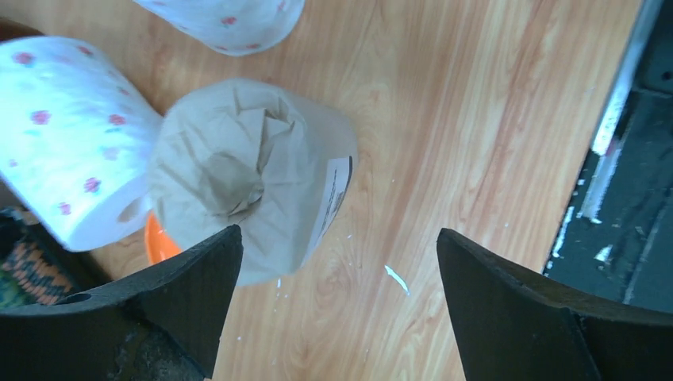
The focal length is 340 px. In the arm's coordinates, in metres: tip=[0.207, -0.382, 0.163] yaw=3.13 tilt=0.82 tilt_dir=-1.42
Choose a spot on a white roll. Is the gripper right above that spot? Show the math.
White roll: at (80, 121)
Where the gripper would land: (368, 200)
Offset right in the image: about -0.170 m
Offset up in the image: about 0.055 m
Image right, in the arm's axes = (cos(yaw), sin(yaw)) = (cos(3.13), sin(3.13)) = (-1.000, 0.012)
Image up, in the arm's axes = (-sin(yaw), cos(yaw)) = (-0.012, -1.000)
Move = offset right * image right + offset up * image up = -0.170 * (-1.000, 0.012) + 0.055 * (-0.012, -1.000) = (0.169, -0.057) m
Target = tip + move = (0.207, -0.382) + (0.169, -0.057) = (0.376, -0.439) m
Length of the move = sqrt(0.169^2 + (-0.057)^2) = 0.178 m
Lined up (within 0.02 m)? 0.178 >= 0.02, so no
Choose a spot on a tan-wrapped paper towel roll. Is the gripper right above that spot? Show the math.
Tan-wrapped paper towel roll: at (253, 162)
Where the gripper would land: (368, 200)
Offset right in the image: about -0.049 m
Offset up in the image: about 0.031 m
Image right, in the arm's axes = (cos(yaw), sin(yaw)) = (cos(3.13), sin(3.13)) = (-1.000, 0.012)
Image up, in the arm's axes = (-sin(yaw), cos(yaw)) = (-0.012, -1.000)
Move = offset right * image right + offset up * image up = -0.049 * (-1.000, 0.012) + 0.031 * (-0.012, -1.000) = (0.049, -0.032) m
Target = tip + move = (0.207, -0.382) + (0.049, -0.032) = (0.256, -0.414) m
Length of the move = sqrt(0.049^2 + (-0.032)^2) = 0.059 m
Lined up (within 0.02 m)? 0.059 >= 0.02, so no
